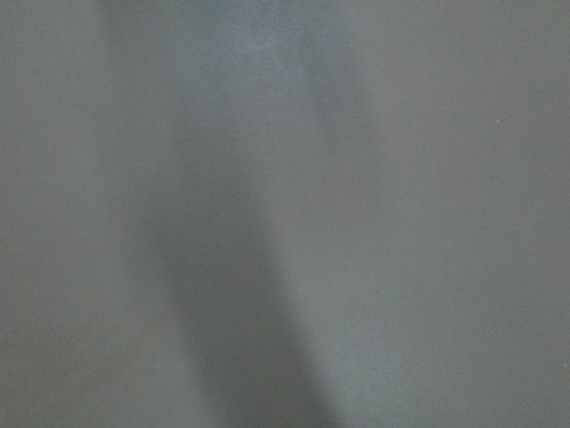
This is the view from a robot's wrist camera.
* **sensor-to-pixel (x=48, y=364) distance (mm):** 365
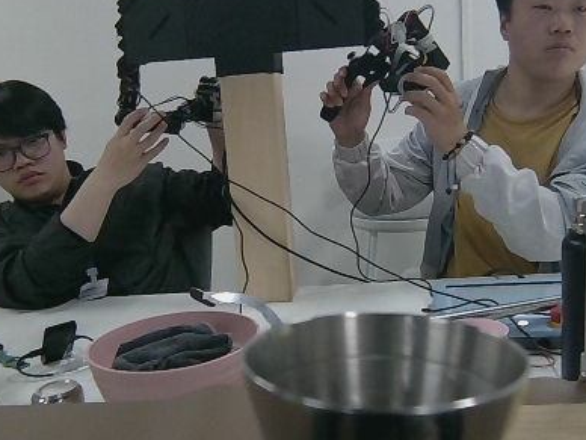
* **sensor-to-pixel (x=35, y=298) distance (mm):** 1303
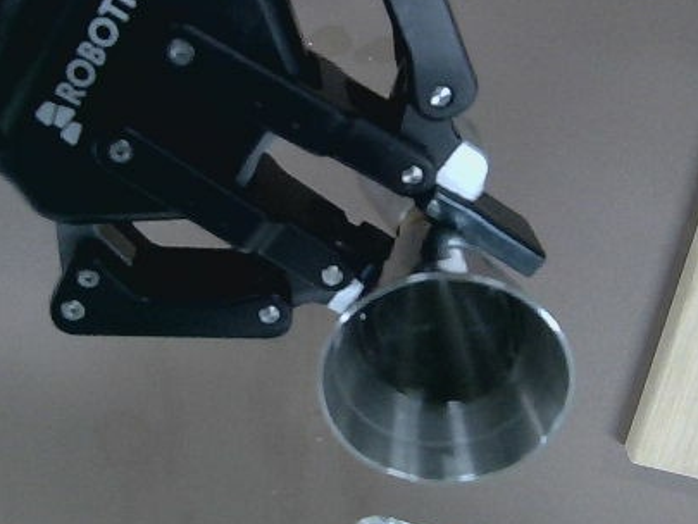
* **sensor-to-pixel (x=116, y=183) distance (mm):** 171
